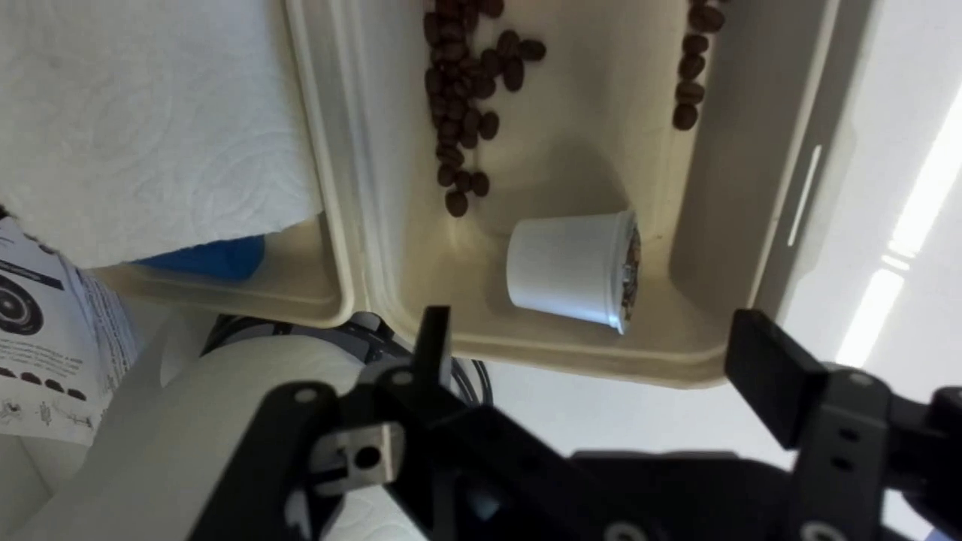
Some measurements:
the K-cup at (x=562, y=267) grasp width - 50 mm
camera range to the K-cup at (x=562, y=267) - 207 mm
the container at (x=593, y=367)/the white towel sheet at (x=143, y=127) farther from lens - the container
